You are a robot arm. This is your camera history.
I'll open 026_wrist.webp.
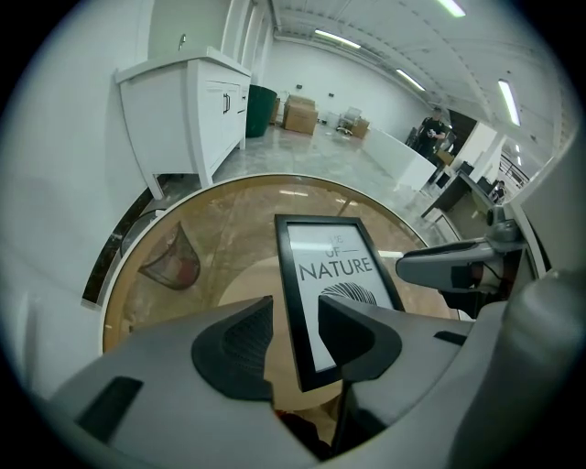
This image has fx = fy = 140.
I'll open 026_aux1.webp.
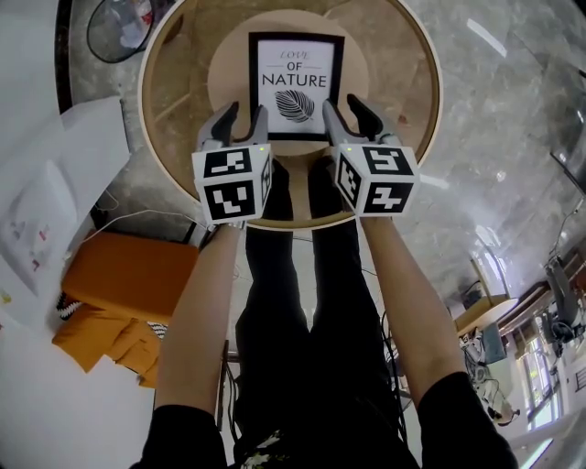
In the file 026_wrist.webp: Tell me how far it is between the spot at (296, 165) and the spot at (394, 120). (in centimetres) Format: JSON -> {"result_cm": 599.3}
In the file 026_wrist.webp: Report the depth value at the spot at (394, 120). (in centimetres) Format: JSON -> {"result_cm": 385.1}
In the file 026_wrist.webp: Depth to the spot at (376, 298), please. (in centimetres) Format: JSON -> {"result_cm": 14.7}
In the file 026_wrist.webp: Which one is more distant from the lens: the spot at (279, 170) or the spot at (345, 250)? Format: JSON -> {"result": "spot at (279, 170)"}
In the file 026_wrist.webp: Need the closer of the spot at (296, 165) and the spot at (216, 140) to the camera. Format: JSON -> {"result": "spot at (216, 140)"}
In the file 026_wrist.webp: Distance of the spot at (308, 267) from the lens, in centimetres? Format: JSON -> {"result_cm": 15.9}
